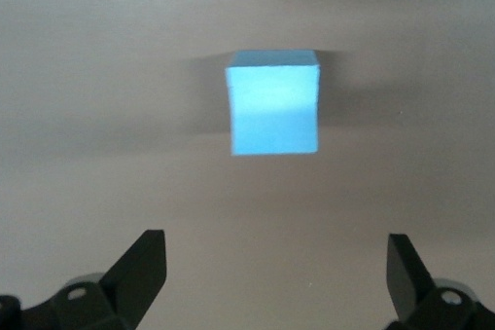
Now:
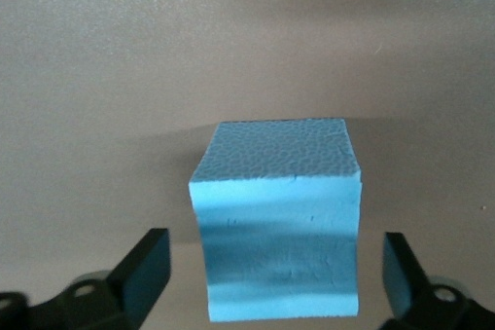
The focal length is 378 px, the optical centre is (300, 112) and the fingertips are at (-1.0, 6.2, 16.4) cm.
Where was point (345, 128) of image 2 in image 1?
[313, 53]
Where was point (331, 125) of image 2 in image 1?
[304, 52]
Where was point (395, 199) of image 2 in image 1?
[342, 103]
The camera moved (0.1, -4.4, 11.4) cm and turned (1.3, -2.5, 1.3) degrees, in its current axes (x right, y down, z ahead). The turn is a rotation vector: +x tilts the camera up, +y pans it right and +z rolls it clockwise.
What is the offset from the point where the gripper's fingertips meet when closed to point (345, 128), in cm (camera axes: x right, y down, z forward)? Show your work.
Same point in image 1: (313, 53)
Lens distortion: small
Corrected for the turn = (313, 53) rotated by (-1.3, 2.5, -1.3) degrees = (328, 61)
Shift in y = 61 - 128 = -67 px
Pixels from centre = 61 - 112 = -51 px
Depth = (focal length * move down - pixels from centre * move ahead) / shift = (378 * (-4.4) - (-51) * 11.4) / (-67) = (-1663.2 - (-581.4)) / (-67) = -1081.8 / (-67) = 16.1 cm
Right of the camera = (x - centre x) * depth / focal length = (345 - 300) * 16.1 / 378 = 1.9 cm
Down from the camera = (y - centre y) * depth / focal length = (128 - 112) * 16.1 / 378 = 0.7 cm
From the fingertips = (right, down, depth) - fingertips = (1.9, 0.7, 16.1) - (-1.0, 6.2, 16.4) = (2.9, -5.5, -0.3) cm
Is that point where the fingertips would close? no
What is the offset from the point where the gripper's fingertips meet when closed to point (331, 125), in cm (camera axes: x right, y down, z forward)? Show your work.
Same point in image 1: (304, 52)
Lens distortion: small
Corrected for the turn = (304, 52) rotated by (-1.3, 2.5, -1.3) degrees = (319, 60)
Shift in y = 60 - 125 = -65 px
Pixels from centre = 60 - 112 = -52 px
Depth = (focal length * move down - pixels from centre * move ahead) / shift = (378 * (-4.4) - (-52) * 11.4) / (-65) = (-1663.2 - (-592.8)) / (-65) = -1070.4 / (-65) = 16.5 cm
Right of the camera = (x - centre x) * depth / focal length = (331 - 300) * 16.5 / 378 = 1.4 cm
Down from the camera = (y - centre y) * depth / focal length = (125 - 112) * 16.5 / 378 = 0.6 cm
From the fingertips = (right, down, depth) - fingertips = (1.4, 0.6, 16.5) - (-1.0, 6.2, 16.4) = (2.4, -5.6, 0.1) cm
Is that point where the fingertips would close? no
